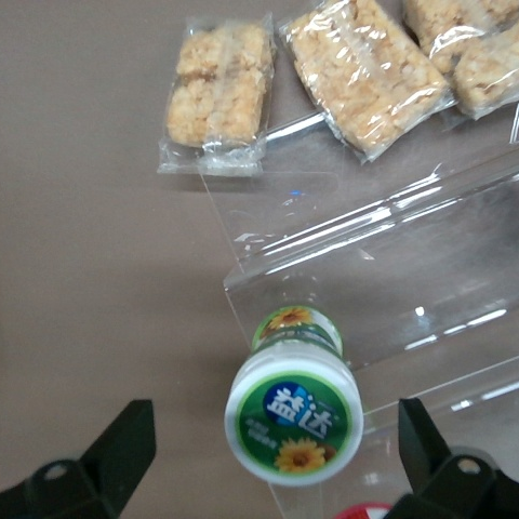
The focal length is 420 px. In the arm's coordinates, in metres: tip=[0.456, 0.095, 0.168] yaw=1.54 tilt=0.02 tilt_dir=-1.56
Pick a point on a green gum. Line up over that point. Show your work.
Green gum: pixel (294, 415)
Where the gripper would land: (280, 400)
Offset right in the picture ≈ 0.005 m
Offset up in the picture ≈ -0.007 m
Picture right, in the arm's axes = (cos(yaw), sin(yaw)) = (cos(1.54), sin(1.54)) = (0.031, 1.000)
Picture up, in the arm's axes = (-sin(yaw), cos(yaw)) = (-1.000, 0.031)
Move = offset right × picture right + offset up × picture up = 0.005 × (0.031, 1.000) + (-0.007) × (-1.000, 0.031) = (0.007, 0.005) m
Target = tip + move = (0.456, 0.095) + (0.007, 0.005) = (0.463, 0.100) m
Distance to move = √(0.007² + 0.005²) = 0.009 m
Lined up before the move (within 0.02 m)? 0.009 < 0.02, so yes
